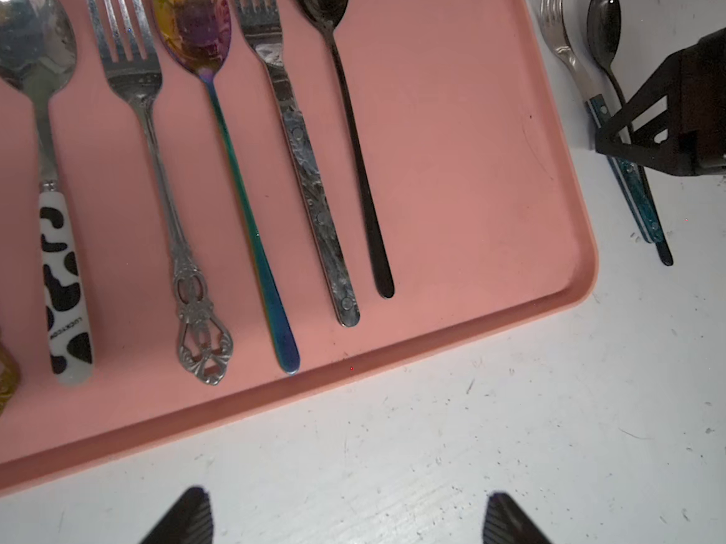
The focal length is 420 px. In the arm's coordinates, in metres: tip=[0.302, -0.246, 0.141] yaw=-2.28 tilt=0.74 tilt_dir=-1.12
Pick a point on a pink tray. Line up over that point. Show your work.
Pink tray: at (464, 147)
Where the gripper would land: (266, 427)
Gap right in the picture ≈ 0.126 m
Gap up in the picture ≈ 0.162 m
Picture right, in the arm's axes = (cos(yaw), sin(yaw)) = (cos(-2.28), sin(-2.28)) = (-0.651, -0.759)
Picture up, in the arm's axes = (-sin(yaw), cos(yaw)) = (0.759, -0.651)
Move = gap right * picture right + gap up * picture up = 0.126 * (-0.651, -0.759) + 0.162 * (0.759, -0.651) = (0.041, -0.201) m
Target = tip + move = (0.302, -0.246) + (0.041, -0.201) = (0.343, -0.447) m
Distance to move = sqrt(0.041^2 + (-0.201)^2) = 0.205 m
Lined up before moving (within 0.02 m)? 0.205 >= 0.02, so no
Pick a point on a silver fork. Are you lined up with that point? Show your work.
Silver fork: at (136, 77)
Where the gripper would land: (266, 427)
Gap right in the picture ≈ -0.073 m
Gap up in the picture ≈ 0.167 m
Picture right, in the arm's axes = (cos(yaw), sin(yaw)) = (cos(-2.28), sin(-2.28)) = (-0.651, -0.759)
Picture up, in the arm's axes = (-sin(yaw), cos(yaw)) = (0.759, -0.651)
Move = gap right * picture right + gap up * picture up = -0.073 * (-0.651, -0.759) + 0.167 * (0.759, -0.651) = (0.174, -0.053) m
Target = tip + move = (0.302, -0.246) + (0.174, -0.053) = (0.476, -0.299) m
Distance to move = sqrt(0.174^2 + (-0.053)^2) = 0.182 m
Lined up (within 0.02 m)? 0.182 >= 0.02, so no
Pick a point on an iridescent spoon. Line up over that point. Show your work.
Iridescent spoon: at (190, 4)
Where the gripper would land: (266, 427)
Gap right in the picture ≈ -0.049 m
Gap up in the picture ≈ 0.202 m
Picture right, in the arm's axes = (cos(yaw), sin(yaw)) = (cos(-2.28), sin(-2.28)) = (-0.651, -0.759)
Picture up, in the arm's axes = (-sin(yaw), cos(yaw)) = (0.759, -0.651)
Move = gap right * picture right + gap up * picture up = -0.049 * (-0.651, -0.759) + 0.202 * (0.759, -0.651) = (0.185, -0.094) m
Target = tip + move = (0.302, -0.246) + (0.185, -0.094) = (0.487, -0.340) m
Distance to move = sqrt(0.185^2 + (-0.094)^2) = 0.208 m
Lined up before moving (within 0.02 m)? 0.208 >= 0.02, so no
